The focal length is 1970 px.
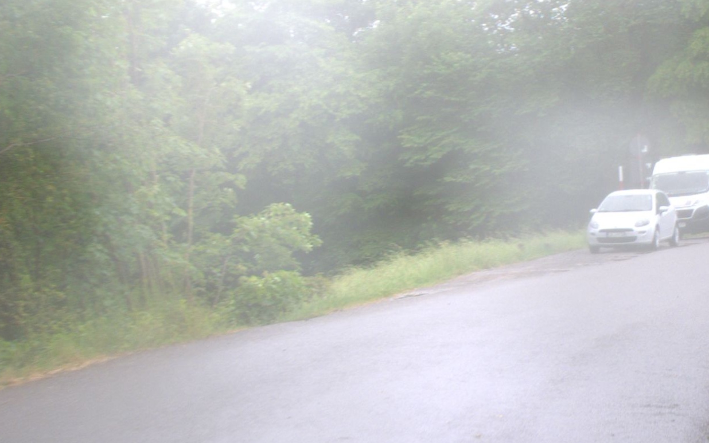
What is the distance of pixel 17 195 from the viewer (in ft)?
89.7

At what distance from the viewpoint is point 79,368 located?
18.0 metres

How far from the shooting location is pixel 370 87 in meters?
78.8

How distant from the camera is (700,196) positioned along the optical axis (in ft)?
183

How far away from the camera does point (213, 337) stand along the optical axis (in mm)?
22502

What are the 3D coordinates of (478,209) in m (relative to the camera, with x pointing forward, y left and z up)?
(77.72, -4.88, 0.47)

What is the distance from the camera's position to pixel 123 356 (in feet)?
62.7

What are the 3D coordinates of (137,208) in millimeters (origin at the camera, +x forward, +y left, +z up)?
(28988, 3201, 183)

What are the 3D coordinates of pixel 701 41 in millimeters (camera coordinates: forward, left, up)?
(75171, -13268, 6827)

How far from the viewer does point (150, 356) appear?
1933 centimetres

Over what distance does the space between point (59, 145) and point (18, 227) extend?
246 centimetres

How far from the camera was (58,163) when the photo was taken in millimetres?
28960

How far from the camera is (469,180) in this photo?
3123 inches
